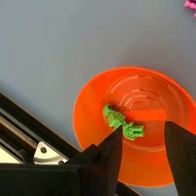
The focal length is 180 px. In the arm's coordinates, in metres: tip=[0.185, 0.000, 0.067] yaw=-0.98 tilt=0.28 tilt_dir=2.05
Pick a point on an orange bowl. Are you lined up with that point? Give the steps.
Orange bowl: at (186, 117)
Spot straight below the gripper: (154, 95)
Gap right in the picture ~ 0.032 m
Gap up in the picture ~ -0.018 m
Picture right, in the arm's axes = (cos(yaw), sin(yaw)) = (cos(-0.98), sin(-0.98)) = (0.557, -0.830)
Picture up, in the arm's axes = (-sin(yaw), cos(yaw)) = (0.830, 0.557)
Move = gap right * picture right + gap up * picture up = 0.032 * (0.557, -0.830) + (-0.018) * (0.830, 0.557) = (0.003, -0.037) m
New position = tip + move = (0.185, 0.000) + (0.003, -0.037) = (0.188, -0.037) m
Distance to move = sqrt(0.003**2 + (-0.037)**2) = 0.037 m
Lined up (within 0.02 m)? 0.037 >= 0.02, so no
